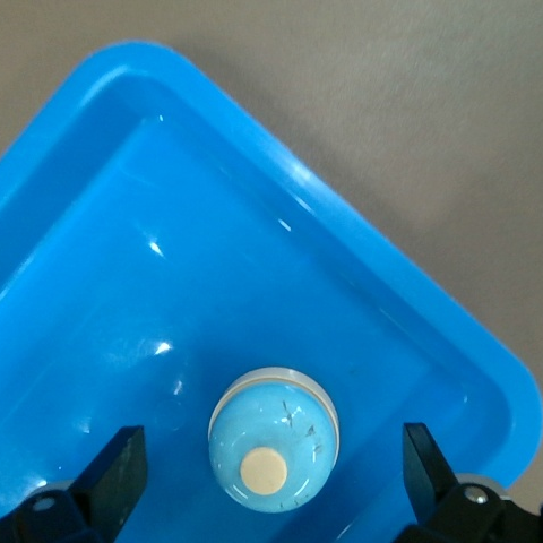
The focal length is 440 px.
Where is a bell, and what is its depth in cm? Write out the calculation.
Pixel: (273, 441)
Edge pixels: (273, 367), (273, 513)
Apparent size = 513 - 367 = 146 px
True size ≈ 6.6 cm
Depth = focal length * true size / apparent size = 440 * 6.6 / 146 = 19.9 cm
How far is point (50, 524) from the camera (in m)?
0.096
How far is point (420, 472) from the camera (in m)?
0.124
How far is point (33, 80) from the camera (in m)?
0.222
